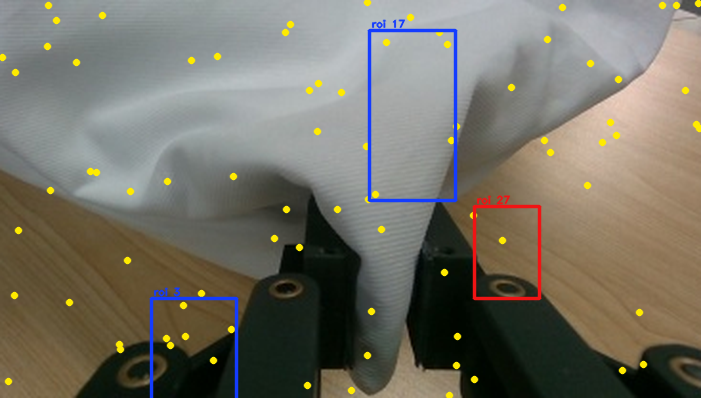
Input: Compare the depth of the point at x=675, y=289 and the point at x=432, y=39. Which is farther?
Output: point at x=675, y=289
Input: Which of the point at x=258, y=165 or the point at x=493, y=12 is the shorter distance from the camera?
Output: point at x=258, y=165
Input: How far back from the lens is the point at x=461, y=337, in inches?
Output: 3.1
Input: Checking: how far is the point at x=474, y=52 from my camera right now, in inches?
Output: 3.8
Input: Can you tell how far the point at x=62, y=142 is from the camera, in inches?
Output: 4.2
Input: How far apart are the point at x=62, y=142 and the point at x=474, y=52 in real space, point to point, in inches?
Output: 4.2
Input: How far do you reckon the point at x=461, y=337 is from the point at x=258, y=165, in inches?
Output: 2.0
